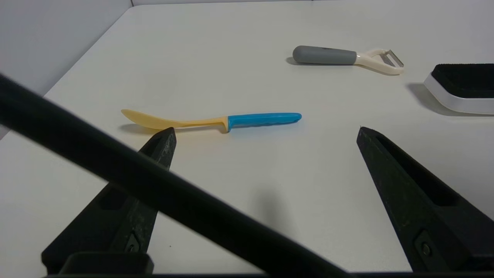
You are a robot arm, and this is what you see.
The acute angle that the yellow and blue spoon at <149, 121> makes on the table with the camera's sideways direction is 3 deg.
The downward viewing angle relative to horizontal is 45 deg.
